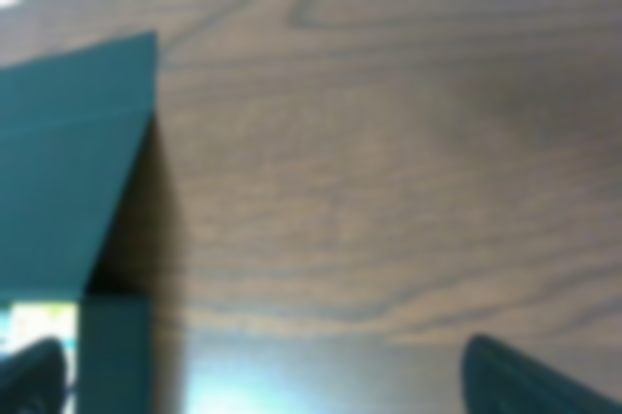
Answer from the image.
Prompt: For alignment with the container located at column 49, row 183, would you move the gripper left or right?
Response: The container located at column 49, row 183? left.

